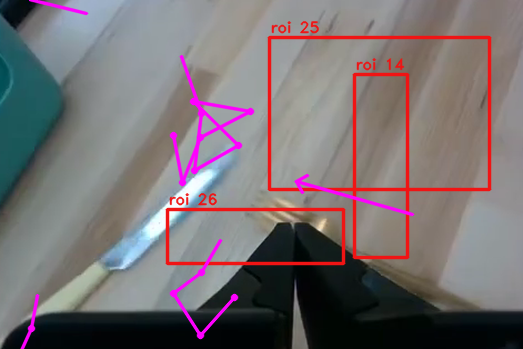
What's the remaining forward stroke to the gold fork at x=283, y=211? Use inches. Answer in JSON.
{"result_in": 3.8}

